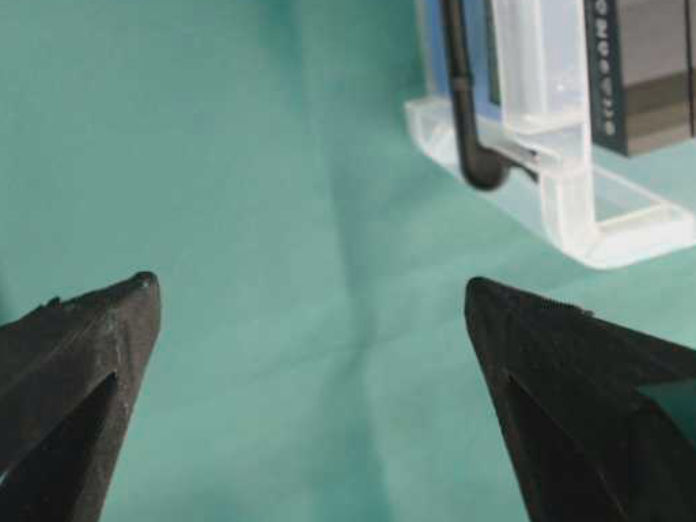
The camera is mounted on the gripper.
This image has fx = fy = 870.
distance camera the spot at (x=484, y=0)
Report lengths in centimetres. A rough figure will do. Say it as you would aloud.
Thirty-six centimetres.
Give an estimate of the distance between the spot at (x=127, y=491) and the spot at (x=484, y=0). Report lengths in centimetres. A rough figure will do. Say it as you would aloud.
Thirty-two centimetres.
Has the spot at (x=282, y=182) got more than 20 centimetres of space between it and the camera?
Yes.
what depth is the spot at (x=422, y=87) at
Report lengths in centimetres. A rough figure will do. Say it as you would aloud.
Forty-five centimetres.
Along the viewing direction, how far away is the spot at (x=186, y=396), in centimetres? A rough figure will do. Say it as you would aloud.
Forty-seven centimetres.
